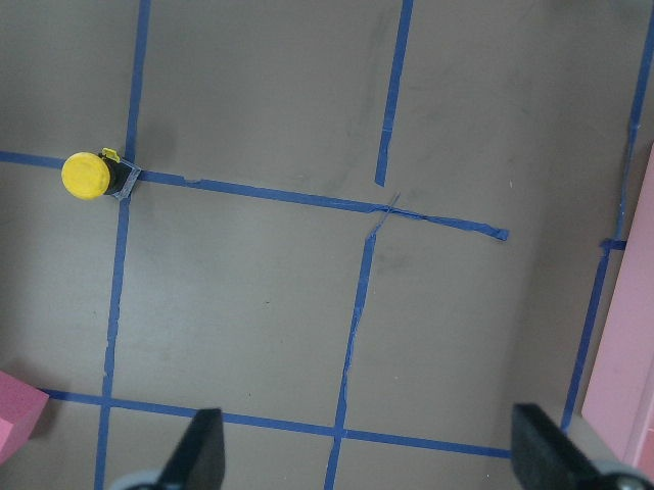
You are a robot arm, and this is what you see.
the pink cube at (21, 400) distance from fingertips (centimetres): 44.2
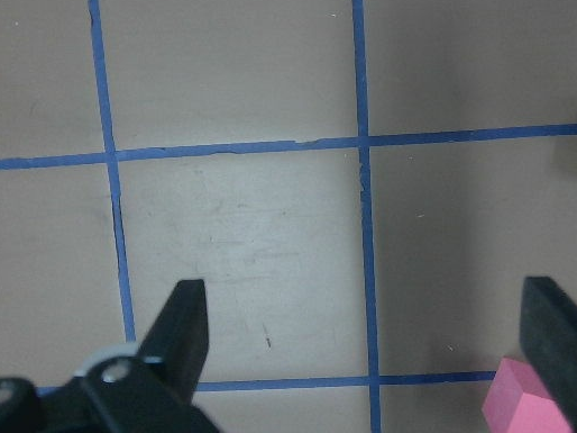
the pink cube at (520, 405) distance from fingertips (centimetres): 37.0
